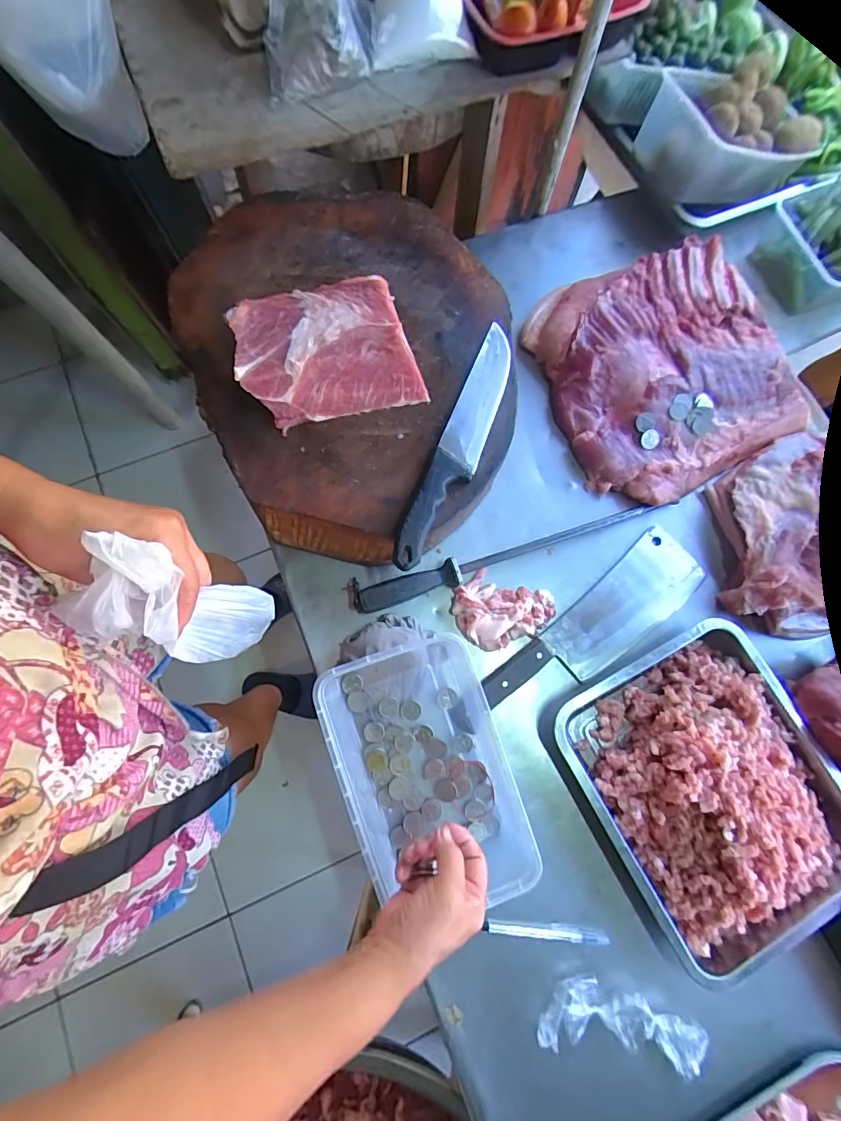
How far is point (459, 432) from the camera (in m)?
0.482
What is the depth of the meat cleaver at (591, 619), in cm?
55.2
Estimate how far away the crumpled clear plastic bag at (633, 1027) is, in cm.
45.4
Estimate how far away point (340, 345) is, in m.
0.451
